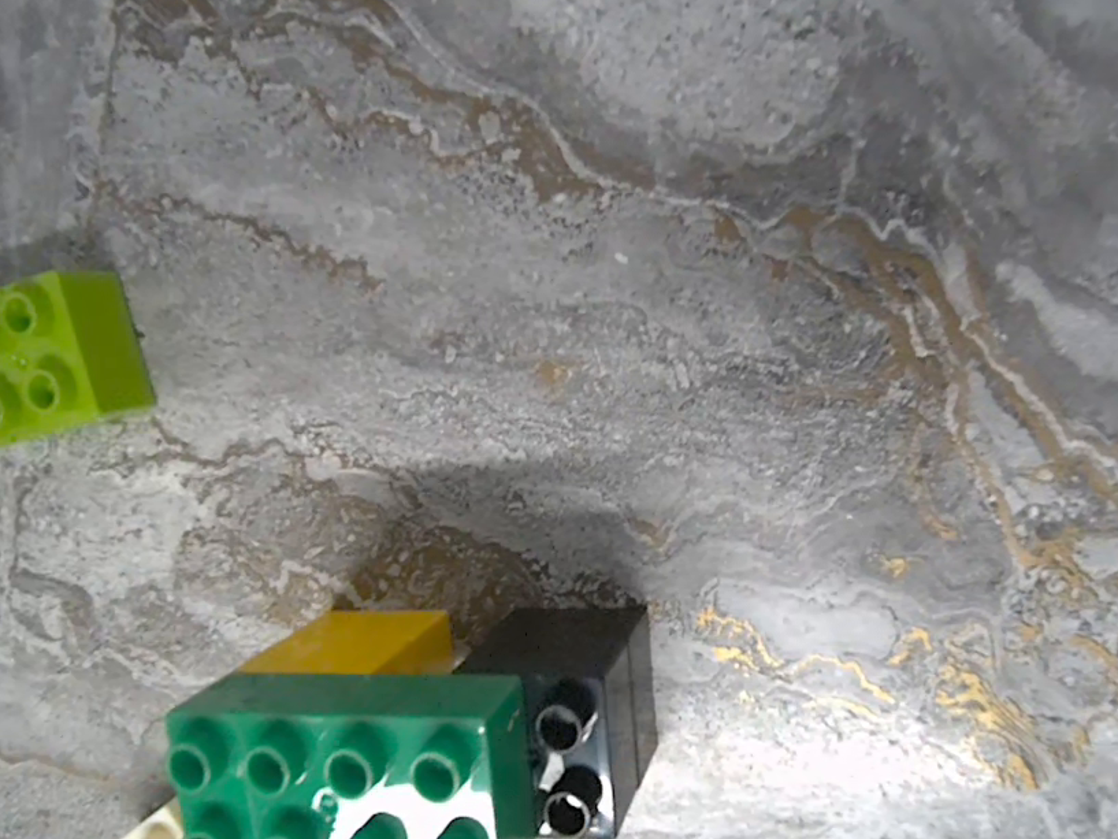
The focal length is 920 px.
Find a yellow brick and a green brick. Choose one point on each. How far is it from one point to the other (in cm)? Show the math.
Yellow brick: at (351, 643), depth ≈ 19.9 cm
Green brick: at (342, 780), depth ≈ 16.0 cm
Gap in the image plane ≈ 2.0 cm
Depth gap = 19.9 - 16.0 = 3.9 cm
Straight-line distance = √(gap in the image plane² + depth gap²) = √(2.0² + 3.9²) = 4.4 cm
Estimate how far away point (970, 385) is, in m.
0.184
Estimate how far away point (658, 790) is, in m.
0.213
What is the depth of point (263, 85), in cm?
20.5
